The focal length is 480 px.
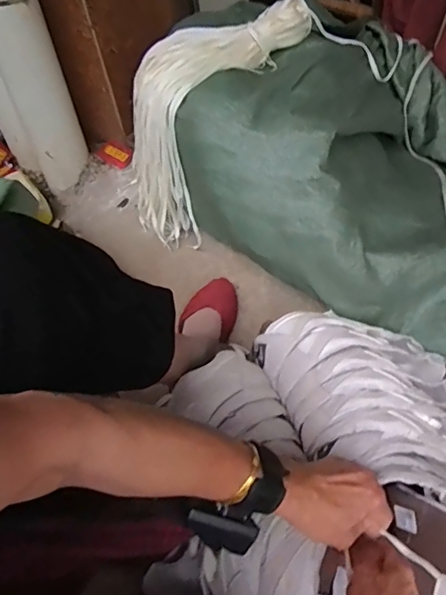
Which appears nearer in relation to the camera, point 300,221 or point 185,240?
point 300,221

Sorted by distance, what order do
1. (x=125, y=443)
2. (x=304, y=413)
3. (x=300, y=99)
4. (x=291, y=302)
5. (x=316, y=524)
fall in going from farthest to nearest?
(x=291, y=302)
(x=300, y=99)
(x=304, y=413)
(x=316, y=524)
(x=125, y=443)

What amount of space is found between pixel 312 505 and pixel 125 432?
18.9 centimetres

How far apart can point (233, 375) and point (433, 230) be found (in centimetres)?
39.8

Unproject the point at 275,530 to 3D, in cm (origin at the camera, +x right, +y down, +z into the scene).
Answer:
(5.6, 23.4, 49.5)

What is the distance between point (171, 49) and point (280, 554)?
2.411ft

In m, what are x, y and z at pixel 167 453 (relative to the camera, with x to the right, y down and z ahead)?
(-0.039, 0.113, 0.366)

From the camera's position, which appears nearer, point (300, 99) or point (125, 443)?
point (125, 443)

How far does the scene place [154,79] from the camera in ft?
2.451

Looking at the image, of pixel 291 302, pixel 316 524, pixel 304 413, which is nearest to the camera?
pixel 316 524

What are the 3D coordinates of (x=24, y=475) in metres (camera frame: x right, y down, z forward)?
(-0.112, 0.101, 0.298)

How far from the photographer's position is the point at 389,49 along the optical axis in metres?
0.830

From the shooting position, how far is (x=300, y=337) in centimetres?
62.8

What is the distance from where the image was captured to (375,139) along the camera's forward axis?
0.751 m

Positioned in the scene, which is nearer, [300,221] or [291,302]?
[300,221]

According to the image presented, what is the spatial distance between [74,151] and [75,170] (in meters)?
0.051

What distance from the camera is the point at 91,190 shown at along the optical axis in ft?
3.545

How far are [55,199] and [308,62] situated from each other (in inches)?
24.87

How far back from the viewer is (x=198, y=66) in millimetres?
719

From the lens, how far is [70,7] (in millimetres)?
887

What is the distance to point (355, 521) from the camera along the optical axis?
43.9 centimetres

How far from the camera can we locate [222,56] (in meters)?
0.737

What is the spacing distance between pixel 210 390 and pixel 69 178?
0.746 meters
